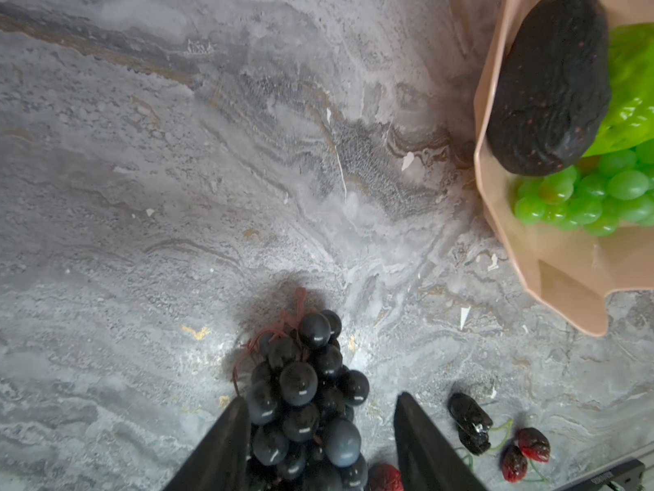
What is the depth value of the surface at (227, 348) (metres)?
0.165 metres
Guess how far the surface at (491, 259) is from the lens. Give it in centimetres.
23.4 centimetres
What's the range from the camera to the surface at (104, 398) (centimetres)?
14.5 centimetres
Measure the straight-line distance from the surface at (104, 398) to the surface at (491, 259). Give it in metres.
0.282 metres
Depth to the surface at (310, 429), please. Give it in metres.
0.127 metres
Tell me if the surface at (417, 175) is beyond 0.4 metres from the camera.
no
